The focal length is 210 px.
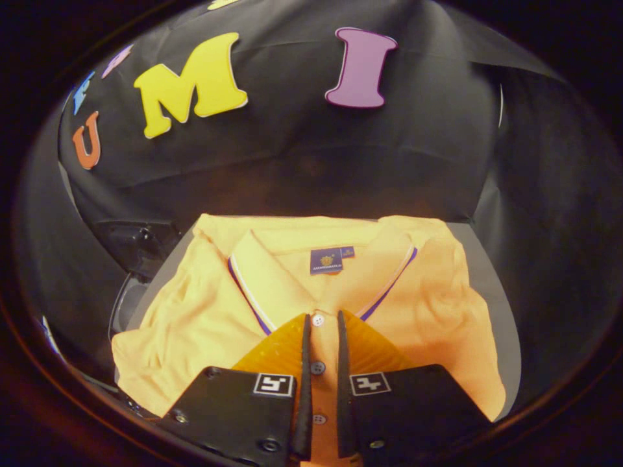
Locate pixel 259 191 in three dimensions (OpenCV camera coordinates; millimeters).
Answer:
(-151, -139, 577)

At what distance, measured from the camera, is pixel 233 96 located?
37.1cm

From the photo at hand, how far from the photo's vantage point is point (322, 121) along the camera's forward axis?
417 mm

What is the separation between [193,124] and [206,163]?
0.496ft

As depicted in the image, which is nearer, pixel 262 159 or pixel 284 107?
pixel 284 107

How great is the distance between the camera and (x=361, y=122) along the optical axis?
0.406m

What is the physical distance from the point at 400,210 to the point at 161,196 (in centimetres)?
85.5

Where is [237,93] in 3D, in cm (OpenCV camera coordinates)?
(-18.9, -38.7, 36.7)

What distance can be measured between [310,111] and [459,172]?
16.14 inches

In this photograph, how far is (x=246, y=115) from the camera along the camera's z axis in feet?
1.391

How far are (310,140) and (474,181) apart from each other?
44.9 cm

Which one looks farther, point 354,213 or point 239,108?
point 354,213

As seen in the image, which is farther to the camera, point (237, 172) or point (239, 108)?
point (237, 172)

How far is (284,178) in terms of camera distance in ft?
1.757

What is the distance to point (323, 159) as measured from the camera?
486mm

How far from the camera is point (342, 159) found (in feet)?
1.564

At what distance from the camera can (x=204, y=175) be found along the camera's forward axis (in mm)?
570

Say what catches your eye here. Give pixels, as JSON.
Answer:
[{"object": "yellow-orange polo shirt", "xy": [198, 317]}]
